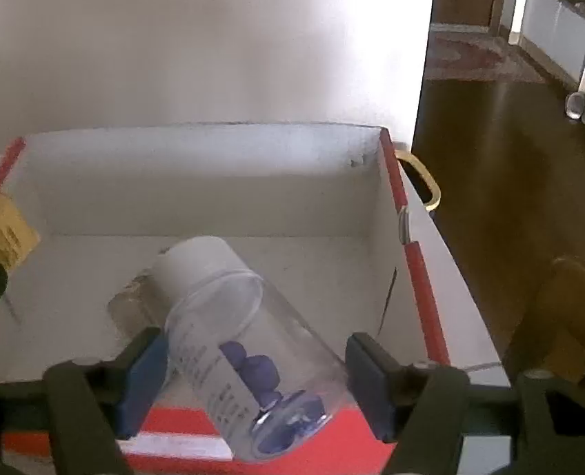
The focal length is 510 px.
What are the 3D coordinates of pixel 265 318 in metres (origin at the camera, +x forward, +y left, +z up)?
(0.134, 0.007, -0.021)

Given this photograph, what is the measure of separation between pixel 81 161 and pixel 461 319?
1.025 ft

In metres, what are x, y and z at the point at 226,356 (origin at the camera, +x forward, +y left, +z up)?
(0.126, 0.016, -0.030)

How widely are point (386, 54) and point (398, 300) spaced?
3.288ft

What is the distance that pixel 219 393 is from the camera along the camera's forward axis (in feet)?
0.40

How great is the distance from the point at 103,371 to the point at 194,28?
1.10 meters

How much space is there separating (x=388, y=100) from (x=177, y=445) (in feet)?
3.78

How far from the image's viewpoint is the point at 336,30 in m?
1.11

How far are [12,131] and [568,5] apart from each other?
7.996ft

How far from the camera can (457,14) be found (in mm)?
2645

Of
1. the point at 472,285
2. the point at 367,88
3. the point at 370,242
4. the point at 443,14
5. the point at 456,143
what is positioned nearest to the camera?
the point at 370,242

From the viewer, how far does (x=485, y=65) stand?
237.3 centimetres

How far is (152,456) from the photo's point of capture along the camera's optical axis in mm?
256

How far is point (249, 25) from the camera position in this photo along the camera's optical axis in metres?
1.08

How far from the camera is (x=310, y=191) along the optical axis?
39.1 centimetres

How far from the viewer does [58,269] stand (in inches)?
15.41

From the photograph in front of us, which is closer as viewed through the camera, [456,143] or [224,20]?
[224,20]

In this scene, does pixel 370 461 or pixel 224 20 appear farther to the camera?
pixel 224 20

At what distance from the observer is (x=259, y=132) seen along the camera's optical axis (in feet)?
1.17

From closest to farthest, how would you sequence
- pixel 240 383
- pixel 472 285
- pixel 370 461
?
1. pixel 240 383
2. pixel 370 461
3. pixel 472 285

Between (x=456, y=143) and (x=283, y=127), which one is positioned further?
(x=456, y=143)

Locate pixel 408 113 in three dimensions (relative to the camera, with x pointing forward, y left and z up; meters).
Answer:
(1.287, -0.303, 0.320)

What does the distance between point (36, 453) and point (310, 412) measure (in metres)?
0.24
